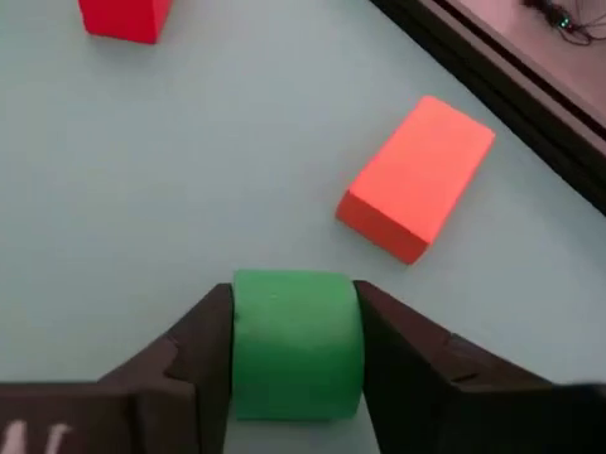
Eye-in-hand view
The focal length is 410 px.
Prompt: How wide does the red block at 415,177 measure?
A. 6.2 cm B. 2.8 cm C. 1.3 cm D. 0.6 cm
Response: B. 2.8 cm

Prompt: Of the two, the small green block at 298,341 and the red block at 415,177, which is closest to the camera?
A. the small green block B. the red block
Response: A. the small green block

